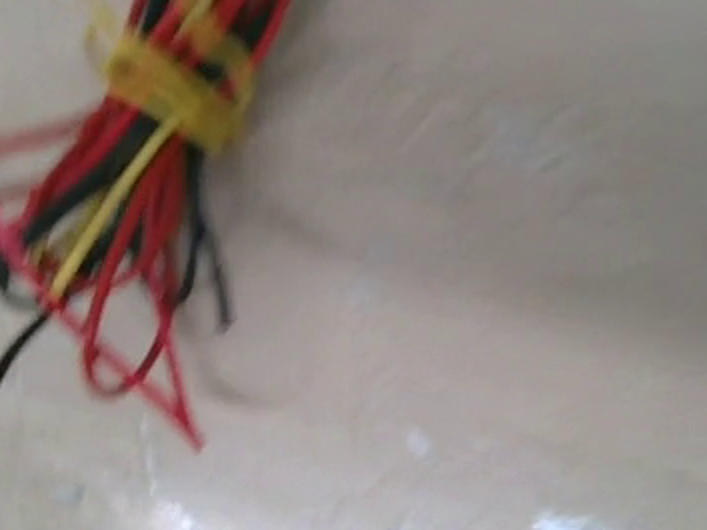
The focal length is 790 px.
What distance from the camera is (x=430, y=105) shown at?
0.219m

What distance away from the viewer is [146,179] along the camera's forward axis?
19.7cm

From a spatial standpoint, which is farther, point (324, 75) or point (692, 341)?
point (324, 75)

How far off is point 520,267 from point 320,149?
66mm

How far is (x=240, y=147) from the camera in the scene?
23.3 centimetres

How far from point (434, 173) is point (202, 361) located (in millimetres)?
87

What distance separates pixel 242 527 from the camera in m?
0.227

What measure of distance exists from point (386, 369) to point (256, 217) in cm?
5.8

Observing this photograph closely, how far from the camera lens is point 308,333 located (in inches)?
8.85

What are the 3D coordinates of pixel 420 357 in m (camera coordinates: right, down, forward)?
(0.018, 0.025, 0.216)

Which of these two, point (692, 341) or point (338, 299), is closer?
point (692, 341)

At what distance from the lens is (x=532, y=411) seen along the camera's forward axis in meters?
0.208

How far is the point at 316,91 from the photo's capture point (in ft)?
0.748

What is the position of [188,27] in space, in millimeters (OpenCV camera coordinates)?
(-41, -59, 193)

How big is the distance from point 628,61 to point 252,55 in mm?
100

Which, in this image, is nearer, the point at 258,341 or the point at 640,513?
the point at 640,513

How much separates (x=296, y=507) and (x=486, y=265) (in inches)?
3.37

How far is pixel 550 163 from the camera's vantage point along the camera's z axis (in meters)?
0.209

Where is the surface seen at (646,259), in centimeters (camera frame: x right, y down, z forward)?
(7.5, -0.2, 20.2)

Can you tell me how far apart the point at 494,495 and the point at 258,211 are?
10.2 cm

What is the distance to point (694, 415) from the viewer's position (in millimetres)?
197
